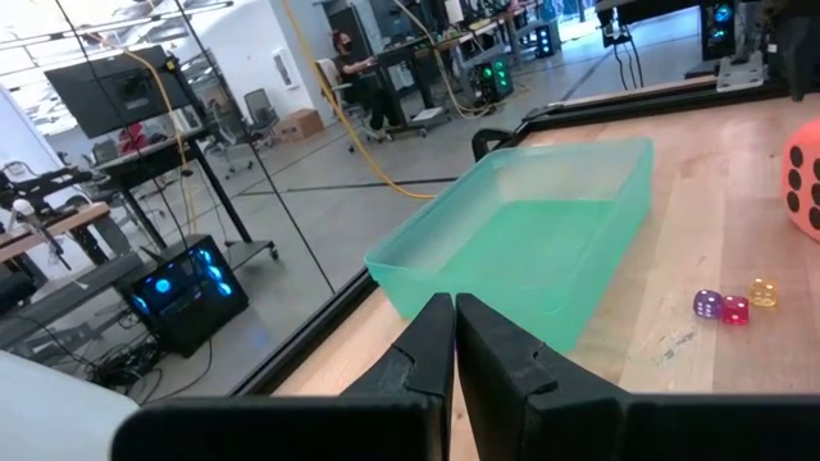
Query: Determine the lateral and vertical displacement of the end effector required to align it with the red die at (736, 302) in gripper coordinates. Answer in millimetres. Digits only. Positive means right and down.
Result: 193, 74
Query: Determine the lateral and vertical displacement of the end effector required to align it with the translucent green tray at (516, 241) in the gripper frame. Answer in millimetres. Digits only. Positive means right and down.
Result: 97, 100
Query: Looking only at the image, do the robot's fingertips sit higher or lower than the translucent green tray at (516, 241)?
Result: lower
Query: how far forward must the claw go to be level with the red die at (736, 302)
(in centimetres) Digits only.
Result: 13.3
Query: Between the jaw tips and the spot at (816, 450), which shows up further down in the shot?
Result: the spot at (816, 450)
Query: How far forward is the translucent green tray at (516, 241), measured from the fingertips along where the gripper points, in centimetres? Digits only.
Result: 31.1
